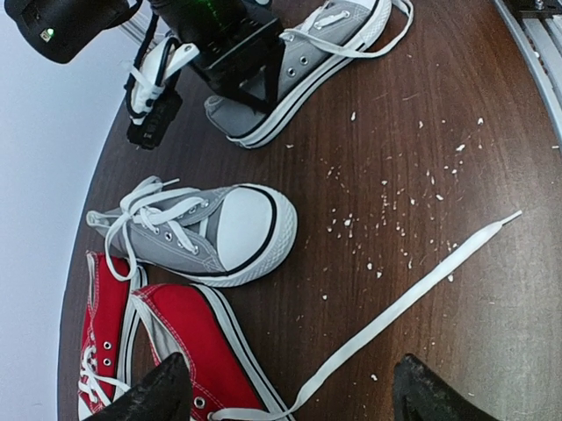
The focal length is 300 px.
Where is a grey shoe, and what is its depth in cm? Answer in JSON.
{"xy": [221, 237], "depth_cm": 23.0}
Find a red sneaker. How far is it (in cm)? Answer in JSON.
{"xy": [111, 317], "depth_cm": 27.1}
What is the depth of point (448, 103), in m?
0.22
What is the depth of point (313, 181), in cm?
26.0
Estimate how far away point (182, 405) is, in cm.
8.2
